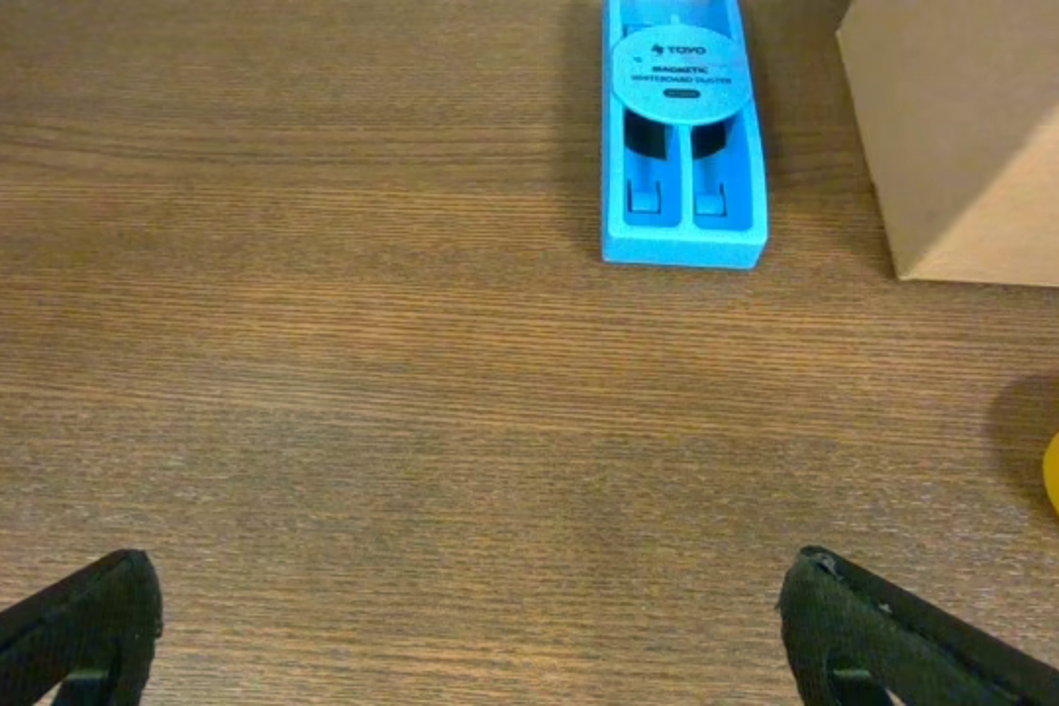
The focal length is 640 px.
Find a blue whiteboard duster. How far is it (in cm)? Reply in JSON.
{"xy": [683, 153], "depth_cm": 22.1}
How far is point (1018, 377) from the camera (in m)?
0.200
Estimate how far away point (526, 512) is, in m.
0.188
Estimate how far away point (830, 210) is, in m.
0.235
